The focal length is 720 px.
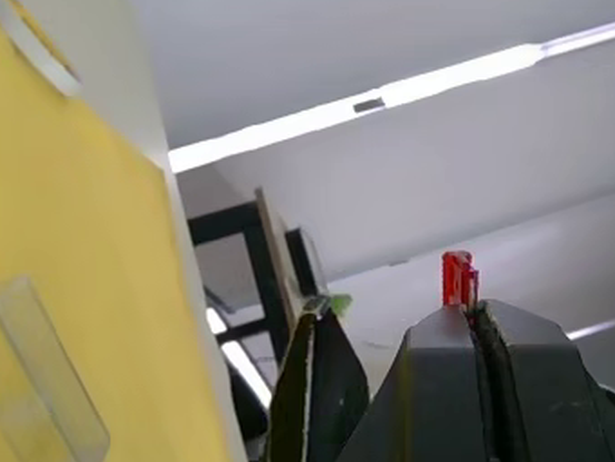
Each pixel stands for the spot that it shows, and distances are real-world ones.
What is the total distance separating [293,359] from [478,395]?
1.46 inches

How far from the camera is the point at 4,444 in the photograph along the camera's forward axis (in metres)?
0.283

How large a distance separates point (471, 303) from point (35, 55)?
0.421 meters

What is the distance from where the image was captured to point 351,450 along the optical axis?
6.6 cm

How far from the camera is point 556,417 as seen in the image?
0.205 ft

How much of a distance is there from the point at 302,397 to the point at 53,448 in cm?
24.7

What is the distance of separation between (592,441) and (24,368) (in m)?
0.293

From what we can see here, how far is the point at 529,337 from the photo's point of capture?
7.4 cm

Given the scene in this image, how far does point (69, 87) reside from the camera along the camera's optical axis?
482 mm

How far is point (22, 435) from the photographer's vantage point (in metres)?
0.294

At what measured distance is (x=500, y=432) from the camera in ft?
0.212

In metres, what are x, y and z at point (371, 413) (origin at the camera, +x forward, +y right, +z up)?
(0.069, 0.006, -0.018)

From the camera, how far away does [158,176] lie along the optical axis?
2.233 ft

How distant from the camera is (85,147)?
52.6cm

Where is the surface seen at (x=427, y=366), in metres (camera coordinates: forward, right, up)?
(0.070, 0.012, -0.014)

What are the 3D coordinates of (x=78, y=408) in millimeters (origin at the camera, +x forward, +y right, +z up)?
(329, -104, -81)
